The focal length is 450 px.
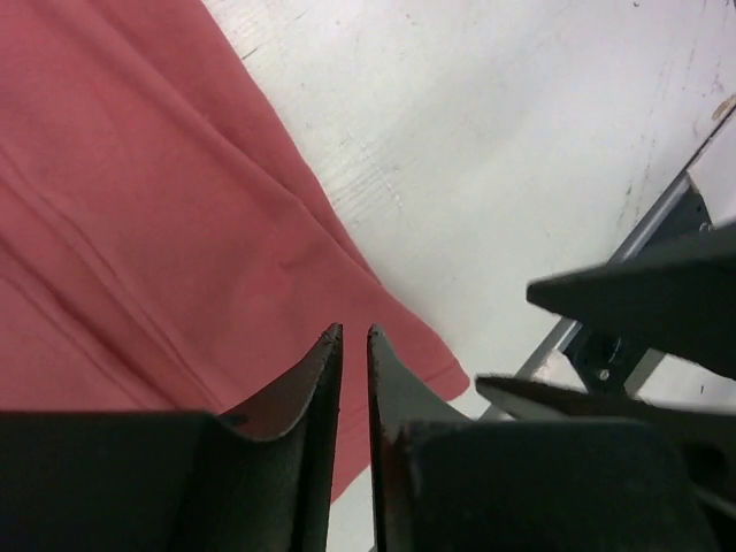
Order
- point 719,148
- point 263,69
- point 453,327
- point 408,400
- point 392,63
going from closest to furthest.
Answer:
1. point 408,400
2. point 263,69
3. point 392,63
4. point 453,327
5. point 719,148

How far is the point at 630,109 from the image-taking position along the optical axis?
0.351 metres

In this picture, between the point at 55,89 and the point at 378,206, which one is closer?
the point at 55,89

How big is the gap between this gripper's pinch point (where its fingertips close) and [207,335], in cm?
10.6

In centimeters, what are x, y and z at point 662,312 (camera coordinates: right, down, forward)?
(8.6, 1.0, 13.3)

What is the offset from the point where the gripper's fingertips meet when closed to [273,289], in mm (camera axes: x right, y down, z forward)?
(-46, -19, 88)

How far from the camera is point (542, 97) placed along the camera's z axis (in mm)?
306

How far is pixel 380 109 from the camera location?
0.252m

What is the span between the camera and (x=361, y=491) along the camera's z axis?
0.285 meters

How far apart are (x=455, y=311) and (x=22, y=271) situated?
0.760ft

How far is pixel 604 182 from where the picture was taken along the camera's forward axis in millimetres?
348

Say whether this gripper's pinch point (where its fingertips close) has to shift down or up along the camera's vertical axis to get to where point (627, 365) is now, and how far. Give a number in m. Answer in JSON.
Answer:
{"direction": "down", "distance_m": 0.048}

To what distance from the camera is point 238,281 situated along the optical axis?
0.744 ft

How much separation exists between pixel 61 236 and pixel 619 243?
0.379 meters

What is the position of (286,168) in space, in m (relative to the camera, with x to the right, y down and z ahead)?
(-0.046, -0.057, 0.231)

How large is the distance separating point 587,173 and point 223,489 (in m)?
0.357

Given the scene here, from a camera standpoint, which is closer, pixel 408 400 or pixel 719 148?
pixel 408 400

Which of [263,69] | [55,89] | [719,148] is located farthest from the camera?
[719,148]

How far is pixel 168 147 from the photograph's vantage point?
20.3 centimetres

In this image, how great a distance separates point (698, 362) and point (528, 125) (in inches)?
8.25

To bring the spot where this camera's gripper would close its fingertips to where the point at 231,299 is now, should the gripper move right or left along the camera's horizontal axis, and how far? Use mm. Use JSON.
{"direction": "left", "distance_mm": 64}

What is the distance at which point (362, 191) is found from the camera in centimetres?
25.5

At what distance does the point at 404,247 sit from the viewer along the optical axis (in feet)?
0.895

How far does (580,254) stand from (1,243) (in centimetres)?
35.3

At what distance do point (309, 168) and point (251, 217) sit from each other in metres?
0.041

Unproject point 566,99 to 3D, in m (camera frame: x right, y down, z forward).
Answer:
(0.136, -0.129, 0.317)
